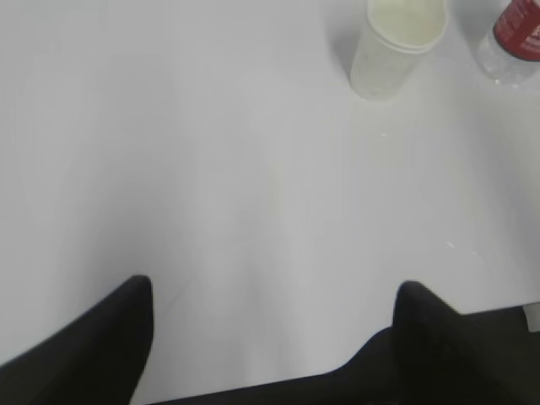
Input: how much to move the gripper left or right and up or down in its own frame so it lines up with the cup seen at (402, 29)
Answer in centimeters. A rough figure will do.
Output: Go 11 centimeters right and 8 centimeters up.
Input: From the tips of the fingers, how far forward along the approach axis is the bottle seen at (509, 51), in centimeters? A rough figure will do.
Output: Roughly 33 centimeters ahead of the tips.
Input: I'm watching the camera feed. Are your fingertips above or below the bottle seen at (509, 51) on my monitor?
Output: In the picture, the fingertips are below the bottle seen at (509, 51).
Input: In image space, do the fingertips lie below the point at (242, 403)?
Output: No.
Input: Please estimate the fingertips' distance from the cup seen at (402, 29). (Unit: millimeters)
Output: 313 millimeters in a straight line.
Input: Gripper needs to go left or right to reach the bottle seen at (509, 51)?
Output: The bottle seen at (509, 51)? right.
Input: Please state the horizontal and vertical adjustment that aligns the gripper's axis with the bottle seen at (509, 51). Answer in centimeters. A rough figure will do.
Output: It's 23 centimeters right and 6 centimeters up.
